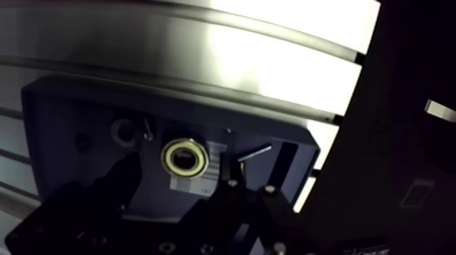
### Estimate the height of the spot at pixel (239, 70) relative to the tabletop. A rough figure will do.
approx. 0 cm

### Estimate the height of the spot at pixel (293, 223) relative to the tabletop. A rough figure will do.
approx. 10 cm

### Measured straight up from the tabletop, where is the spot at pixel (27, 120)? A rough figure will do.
approx. 3 cm

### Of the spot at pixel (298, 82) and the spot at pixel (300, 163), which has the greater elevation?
the spot at pixel (300, 163)

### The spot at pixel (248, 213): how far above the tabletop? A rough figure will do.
approx. 8 cm

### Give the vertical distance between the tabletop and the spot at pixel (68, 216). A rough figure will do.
approx. 10 cm

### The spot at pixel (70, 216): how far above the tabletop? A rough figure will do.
approx. 9 cm

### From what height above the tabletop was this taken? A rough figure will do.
approx. 17 cm

